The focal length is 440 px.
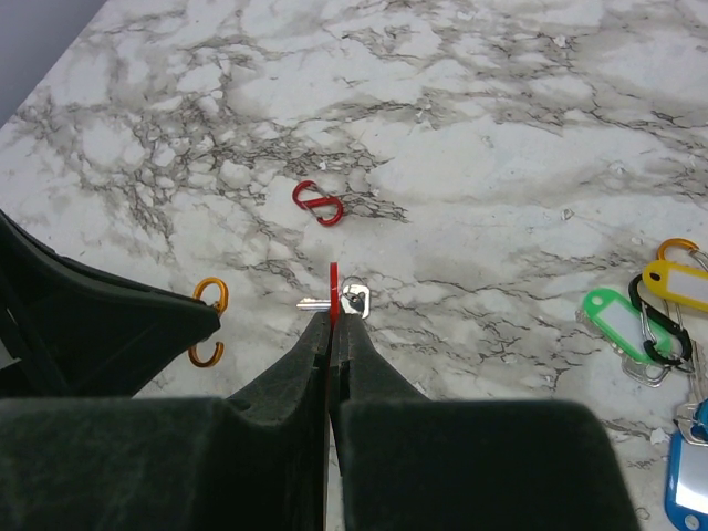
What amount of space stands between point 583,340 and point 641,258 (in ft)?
0.20

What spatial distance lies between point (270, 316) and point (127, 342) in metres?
0.12

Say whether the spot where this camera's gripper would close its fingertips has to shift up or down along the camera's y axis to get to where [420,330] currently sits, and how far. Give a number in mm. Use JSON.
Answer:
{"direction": "down", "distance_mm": 21}

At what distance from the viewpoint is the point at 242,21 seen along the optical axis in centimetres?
46.8

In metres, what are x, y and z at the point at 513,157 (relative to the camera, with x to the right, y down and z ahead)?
(0.110, -0.076, 0.301)

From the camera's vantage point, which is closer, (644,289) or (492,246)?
(644,289)

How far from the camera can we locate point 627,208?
264mm

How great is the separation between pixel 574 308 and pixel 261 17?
0.42 meters

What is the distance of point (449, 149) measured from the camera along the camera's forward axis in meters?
0.32

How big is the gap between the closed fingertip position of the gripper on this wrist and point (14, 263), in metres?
0.12

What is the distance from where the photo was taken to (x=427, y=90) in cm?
35.0

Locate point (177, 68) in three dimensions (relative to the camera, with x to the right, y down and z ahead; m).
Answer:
(-0.195, -0.218, 0.471)

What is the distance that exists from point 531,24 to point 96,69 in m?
0.49

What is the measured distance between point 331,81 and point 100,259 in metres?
0.26

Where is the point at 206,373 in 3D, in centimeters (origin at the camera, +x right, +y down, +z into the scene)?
(-10.6, 7.5, 30.8)

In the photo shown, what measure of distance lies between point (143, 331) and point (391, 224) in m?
0.17

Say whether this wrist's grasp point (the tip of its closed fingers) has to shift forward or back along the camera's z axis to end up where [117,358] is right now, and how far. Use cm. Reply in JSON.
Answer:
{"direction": "forward", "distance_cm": 5.0}

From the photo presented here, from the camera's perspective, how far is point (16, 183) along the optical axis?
0.48m

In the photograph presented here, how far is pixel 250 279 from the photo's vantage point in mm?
329

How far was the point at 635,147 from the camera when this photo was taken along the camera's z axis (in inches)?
10.93

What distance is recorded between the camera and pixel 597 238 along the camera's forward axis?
0.860 ft

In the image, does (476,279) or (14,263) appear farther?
(476,279)

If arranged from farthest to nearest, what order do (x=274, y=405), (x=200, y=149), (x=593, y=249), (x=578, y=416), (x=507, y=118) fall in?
(x=200, y=149) > (x=507, y=118) > (x=593, y=249) > (x=274, y=405) > (x=578, y=416)

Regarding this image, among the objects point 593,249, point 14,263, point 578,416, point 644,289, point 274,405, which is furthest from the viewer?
point 593,249

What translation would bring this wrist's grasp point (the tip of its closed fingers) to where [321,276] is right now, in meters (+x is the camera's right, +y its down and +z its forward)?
(-0.018, -0.012, 0.162)

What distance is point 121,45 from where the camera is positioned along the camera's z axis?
20.74 inches

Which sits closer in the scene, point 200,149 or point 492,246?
point 492,246
